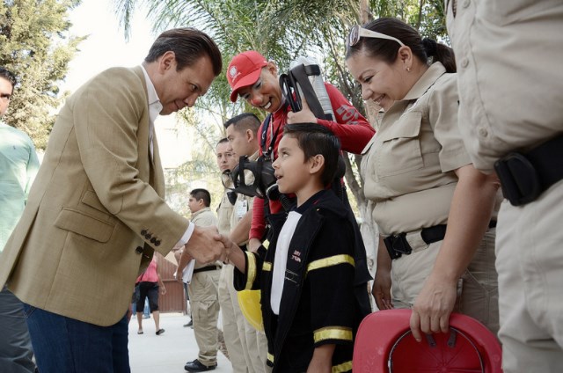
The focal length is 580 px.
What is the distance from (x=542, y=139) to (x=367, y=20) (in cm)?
529

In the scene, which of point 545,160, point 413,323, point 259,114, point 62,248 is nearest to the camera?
point 545,160

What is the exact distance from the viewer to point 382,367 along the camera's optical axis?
1.76 m

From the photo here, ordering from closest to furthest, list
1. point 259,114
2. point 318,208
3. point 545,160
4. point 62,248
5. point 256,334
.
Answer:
point 545,160 → point 62,248 → point 318,208 → point 256,334 → point 259,114

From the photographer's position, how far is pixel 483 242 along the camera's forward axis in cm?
193

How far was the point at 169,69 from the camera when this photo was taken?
8.28 ft

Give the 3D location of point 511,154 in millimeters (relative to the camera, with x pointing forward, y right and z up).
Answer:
(1184, 470, 66)

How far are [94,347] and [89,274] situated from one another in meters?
0.27

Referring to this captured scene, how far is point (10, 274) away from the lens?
2.23 metres

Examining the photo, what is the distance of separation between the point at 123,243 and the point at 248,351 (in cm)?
177

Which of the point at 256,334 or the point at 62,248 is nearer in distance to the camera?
the point at 62,248

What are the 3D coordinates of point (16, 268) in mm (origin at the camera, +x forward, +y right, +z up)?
(2229, -1019, -316)

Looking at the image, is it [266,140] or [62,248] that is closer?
[62,248]

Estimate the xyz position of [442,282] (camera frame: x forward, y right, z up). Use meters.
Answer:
(1.70, 0.47, -0.28)

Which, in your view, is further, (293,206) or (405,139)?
(293,206)

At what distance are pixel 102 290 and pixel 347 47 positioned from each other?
4.47 ft

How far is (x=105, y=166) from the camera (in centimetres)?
214

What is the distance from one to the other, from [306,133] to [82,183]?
106 centimetres

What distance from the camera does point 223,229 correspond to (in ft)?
17.8

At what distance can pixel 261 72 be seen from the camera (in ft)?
10.8

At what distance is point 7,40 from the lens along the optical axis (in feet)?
59.1

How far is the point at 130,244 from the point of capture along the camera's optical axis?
234cm

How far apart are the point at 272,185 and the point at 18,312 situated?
1684 millimetres
